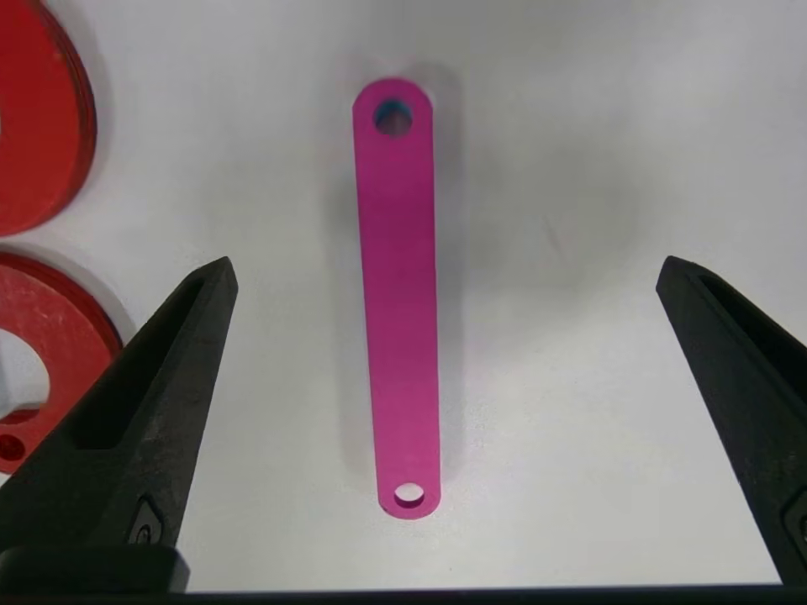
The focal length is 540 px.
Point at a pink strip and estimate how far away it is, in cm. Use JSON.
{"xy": [395, 158], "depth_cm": 13.8}
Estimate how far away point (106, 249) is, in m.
0.155
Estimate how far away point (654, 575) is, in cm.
19.7
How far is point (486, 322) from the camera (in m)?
0.164
